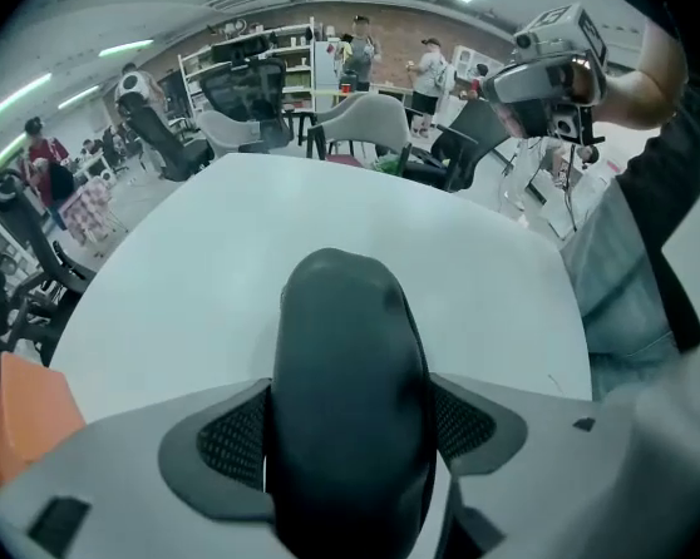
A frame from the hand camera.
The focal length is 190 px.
Operator: Depth to the case near 348,384, please.
A) 8.4 centimetres B) 2.9 centimetres C) 4.9 centimetres
Robot: A)
Operator: What distance is point 456,187 from the camera at?
A) 196.5 centimetres B) 106.7 centimetres C) 362.0 centimetres
Robot: B)
Operator: Compute the depth of point 334,197 in camera coordinates.
A) 6.9 centimetres B) 21.8 centimetres C) 38.7 centimetres D) 12.3 centimetres
Robot: B)
Operator: Compared with point 379,164, is point 348,321 closer to the camera?
A) No B) Yes
Robot: B)
Operator: Distance of point 389,198 from the lens?
A) 15.5 centimetres B) 22.2 centimetres
Robot: B)
